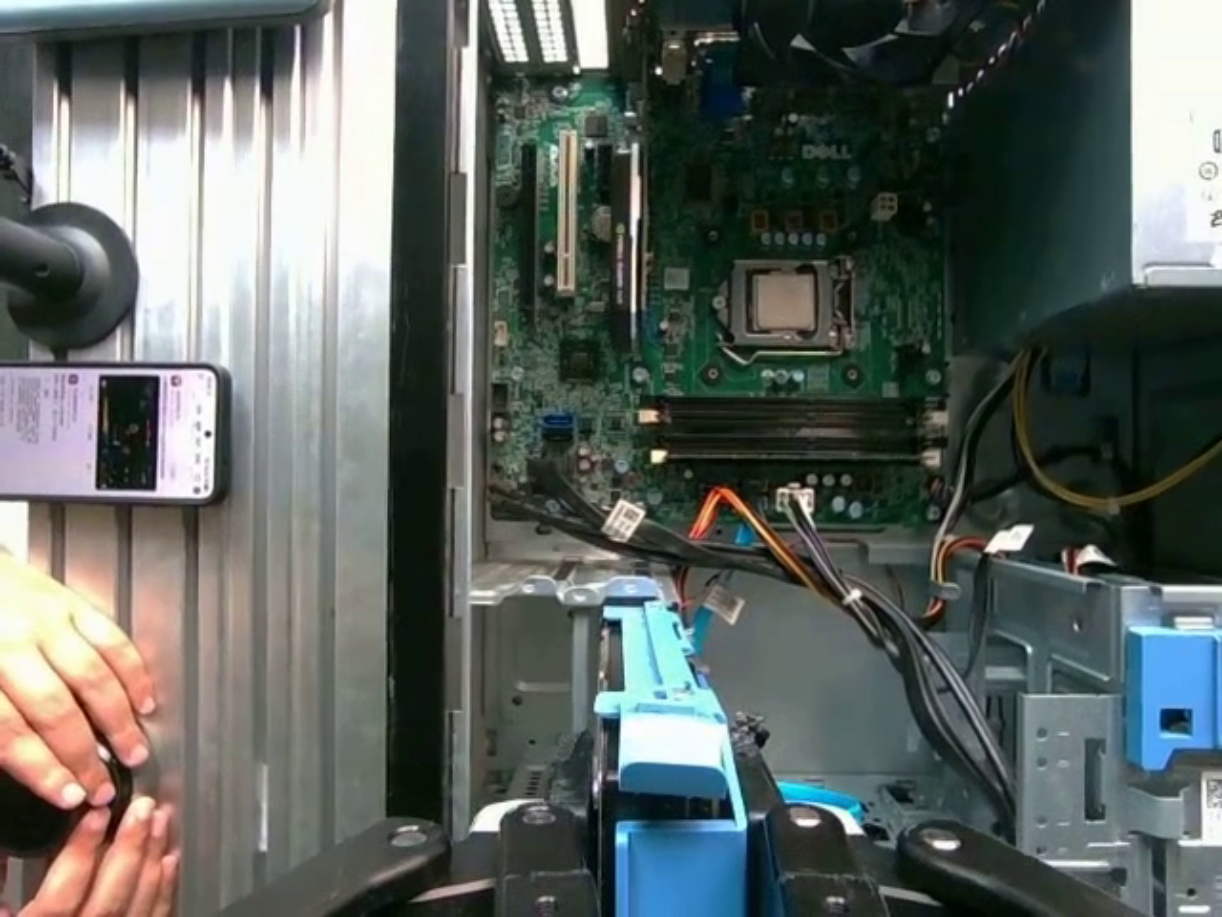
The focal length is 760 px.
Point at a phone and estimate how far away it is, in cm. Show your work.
Location: (121, 434)
Edge pixels: (112, 503), (115, 364)
Apparent size = √((115 - 112)² + (503 - 364)²) = 139 px
Real size ≈ 7.8 cm
Distance = focal length · real size / apparent size = 760 · 7.8 / 139 = 42.6 cm
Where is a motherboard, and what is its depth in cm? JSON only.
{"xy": [718, 306], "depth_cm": 40.4}
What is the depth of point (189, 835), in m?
0.427
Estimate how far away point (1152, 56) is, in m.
0.262
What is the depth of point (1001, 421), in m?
0.408
